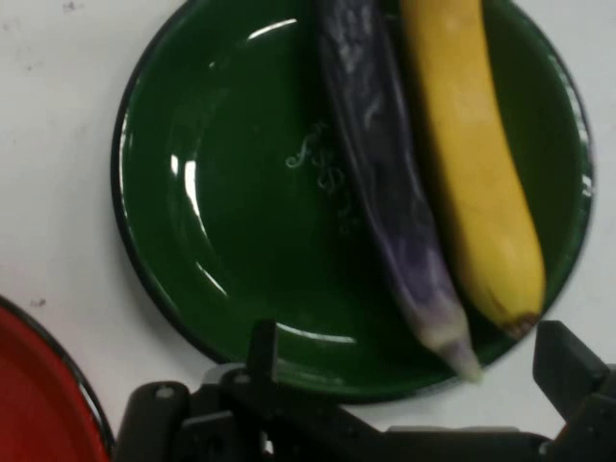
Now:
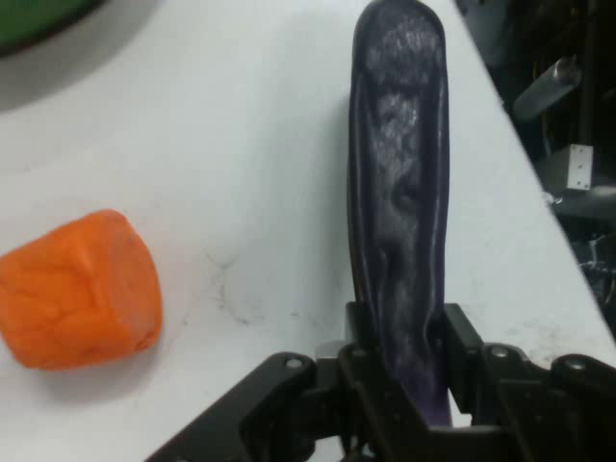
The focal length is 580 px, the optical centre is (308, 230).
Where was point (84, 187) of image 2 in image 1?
out of view
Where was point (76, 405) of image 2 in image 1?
out of view
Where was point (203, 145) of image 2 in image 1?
out of view
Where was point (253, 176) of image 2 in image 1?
out of view
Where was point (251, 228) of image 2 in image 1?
out of view
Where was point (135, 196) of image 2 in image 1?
out of view
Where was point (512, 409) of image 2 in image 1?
on the gripper
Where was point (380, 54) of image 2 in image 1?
out of view
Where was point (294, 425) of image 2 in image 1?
moved
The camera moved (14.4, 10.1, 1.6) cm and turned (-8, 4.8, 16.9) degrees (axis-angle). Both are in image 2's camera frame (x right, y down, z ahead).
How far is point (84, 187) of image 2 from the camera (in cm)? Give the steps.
Match in image 1: out of view, so can't triangulate
Depth ~ 27.0 cm
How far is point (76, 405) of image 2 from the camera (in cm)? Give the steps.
Match in image 1: out of view, so can't triangulate
Depth ~ 26.3 cm
